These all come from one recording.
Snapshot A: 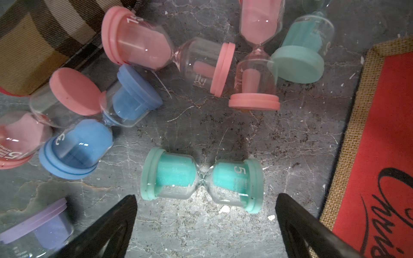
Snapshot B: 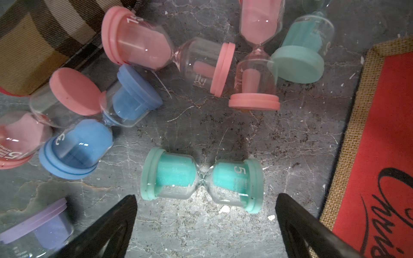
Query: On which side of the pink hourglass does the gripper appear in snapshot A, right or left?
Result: right
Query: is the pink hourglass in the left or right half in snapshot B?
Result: left
